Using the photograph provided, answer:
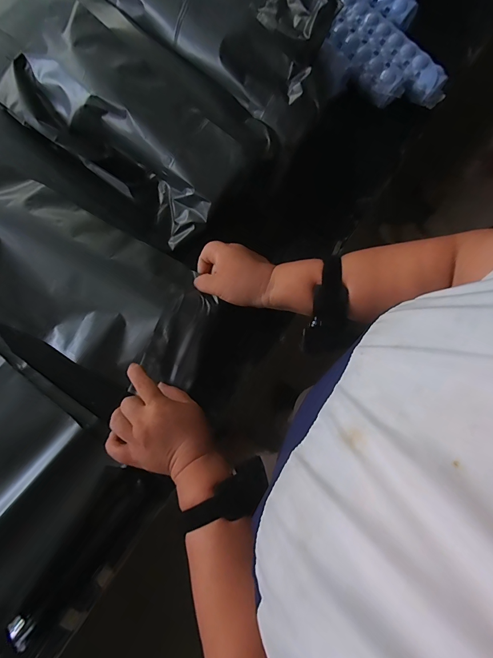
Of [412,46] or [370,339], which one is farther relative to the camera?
[412,46]

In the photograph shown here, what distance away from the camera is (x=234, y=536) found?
0.333 m

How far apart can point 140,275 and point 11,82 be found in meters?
0.355

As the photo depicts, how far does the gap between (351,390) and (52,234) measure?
1.356 feet

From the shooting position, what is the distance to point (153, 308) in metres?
0.438

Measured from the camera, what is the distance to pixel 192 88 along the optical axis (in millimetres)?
460

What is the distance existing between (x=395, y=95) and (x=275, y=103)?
0.225 meters

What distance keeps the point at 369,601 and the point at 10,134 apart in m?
0.693

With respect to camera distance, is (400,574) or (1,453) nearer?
(400,574)

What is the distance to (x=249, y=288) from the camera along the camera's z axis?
39.5 centimetres

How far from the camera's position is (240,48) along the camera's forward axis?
0.447 m

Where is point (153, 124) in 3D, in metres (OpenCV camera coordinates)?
(-0.128, -0.280, 0.448)

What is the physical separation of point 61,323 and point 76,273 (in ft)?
0.237

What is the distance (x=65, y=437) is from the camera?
42.9cm

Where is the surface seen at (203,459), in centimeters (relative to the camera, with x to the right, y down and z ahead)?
(-4.9, 14.4, 38.0)

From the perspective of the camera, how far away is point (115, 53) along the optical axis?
443mm

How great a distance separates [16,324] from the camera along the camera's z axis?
44.9 cm

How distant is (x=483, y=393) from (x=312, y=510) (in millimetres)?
115

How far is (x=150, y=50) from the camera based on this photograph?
46.6 cm

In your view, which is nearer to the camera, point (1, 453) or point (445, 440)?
point (445, 440)

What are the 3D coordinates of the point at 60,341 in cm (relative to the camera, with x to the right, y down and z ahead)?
(-25.1, 1.6, 45.1)

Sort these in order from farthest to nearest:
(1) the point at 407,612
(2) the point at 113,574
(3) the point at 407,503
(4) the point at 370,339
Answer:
(2) the point at 113,574
(4) the point at 370,339
(3) the point at 407,503
(1) the point at 407,612

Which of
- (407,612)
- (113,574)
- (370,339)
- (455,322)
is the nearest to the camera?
(407,612)
